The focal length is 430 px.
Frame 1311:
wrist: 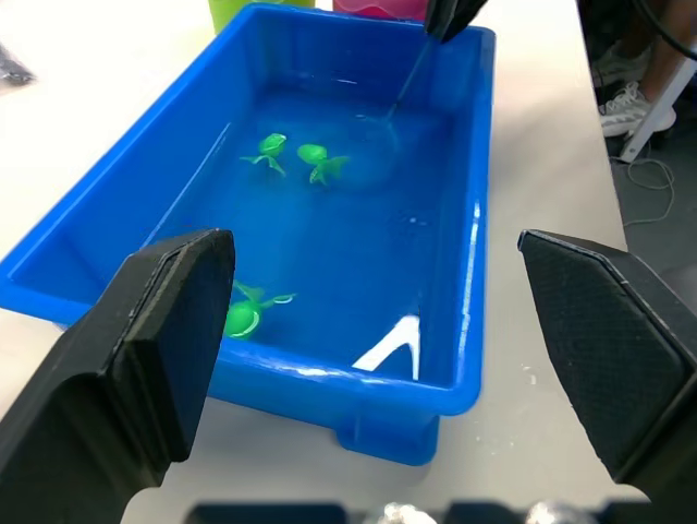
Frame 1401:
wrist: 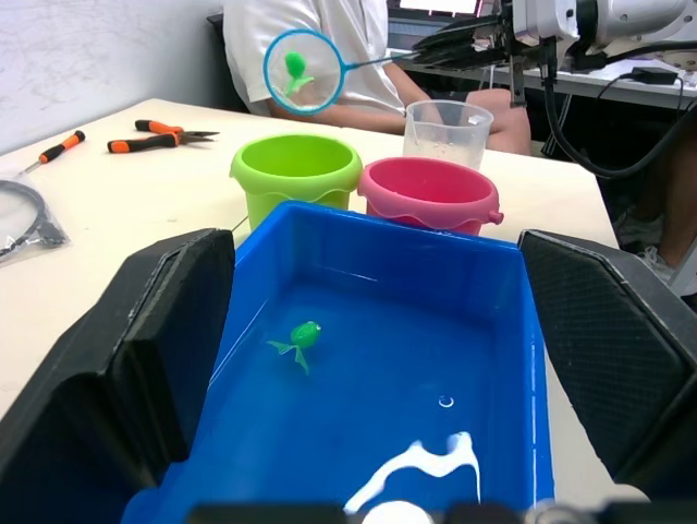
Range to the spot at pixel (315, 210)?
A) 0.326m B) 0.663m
A) 0.326m
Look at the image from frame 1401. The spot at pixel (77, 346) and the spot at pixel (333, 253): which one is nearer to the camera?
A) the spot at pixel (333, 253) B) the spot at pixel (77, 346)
B) the spot at pixel (77, 346)
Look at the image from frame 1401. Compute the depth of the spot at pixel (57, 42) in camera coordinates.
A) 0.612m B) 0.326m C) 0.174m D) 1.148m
A) 0.612m
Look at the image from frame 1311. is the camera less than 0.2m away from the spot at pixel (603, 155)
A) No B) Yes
A) No
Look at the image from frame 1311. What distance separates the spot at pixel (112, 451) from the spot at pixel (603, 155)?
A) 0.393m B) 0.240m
A) 0.393m
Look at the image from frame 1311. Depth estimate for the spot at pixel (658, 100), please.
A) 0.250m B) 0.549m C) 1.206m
C) 1.206m
